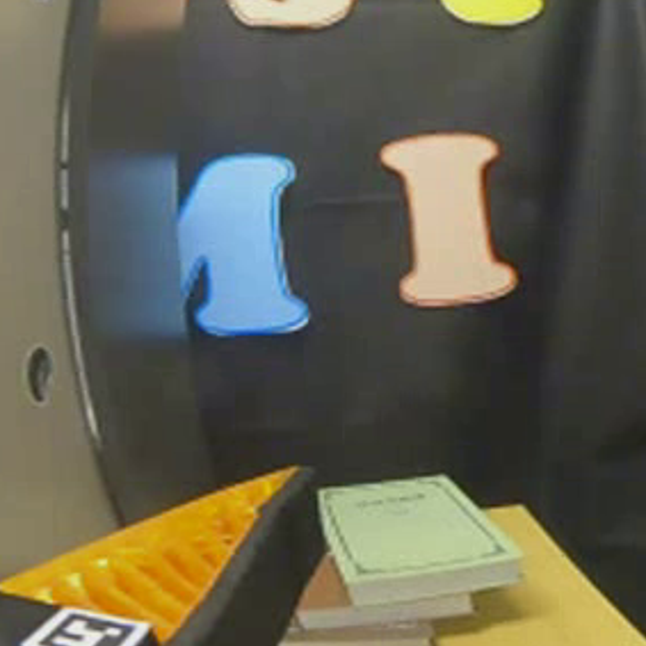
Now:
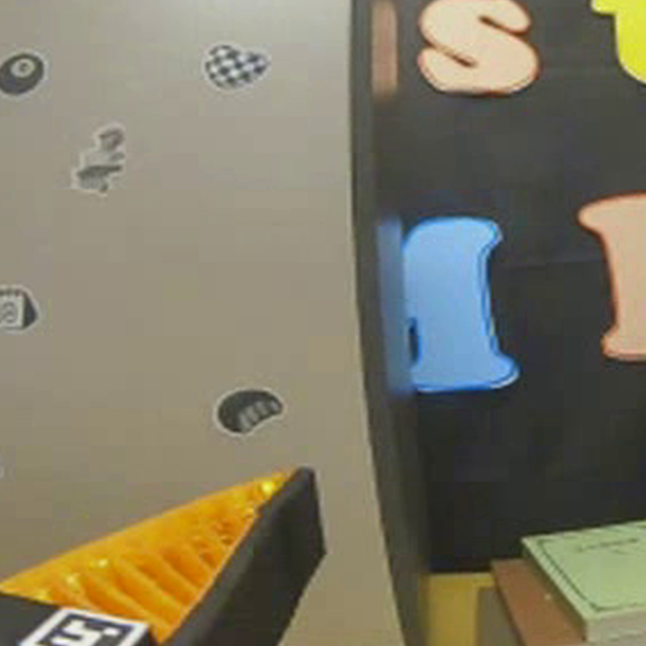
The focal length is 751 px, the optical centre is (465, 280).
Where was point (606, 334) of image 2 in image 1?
[403, 278]
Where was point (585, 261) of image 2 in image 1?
[384, 201]
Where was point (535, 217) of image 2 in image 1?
[334, 155]
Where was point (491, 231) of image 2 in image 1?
[287, 169]
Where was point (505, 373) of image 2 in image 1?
[295, 317]
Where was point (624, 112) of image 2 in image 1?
[438, 50]
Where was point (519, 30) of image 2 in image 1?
out of view
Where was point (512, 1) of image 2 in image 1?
out of view
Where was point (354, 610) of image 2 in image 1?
hidden
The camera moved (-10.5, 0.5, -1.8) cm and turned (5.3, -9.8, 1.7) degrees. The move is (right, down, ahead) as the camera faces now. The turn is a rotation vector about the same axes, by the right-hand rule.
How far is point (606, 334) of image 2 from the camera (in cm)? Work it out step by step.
In image 1: (403, 278)
Lens distortion: too large to triangulate
Depth ≈ 100.3 cm
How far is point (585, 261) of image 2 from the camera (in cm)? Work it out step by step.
In image 1: (384, 201)
Lens distortion: too large to triangulate
Depth ≈ 101.5 cm
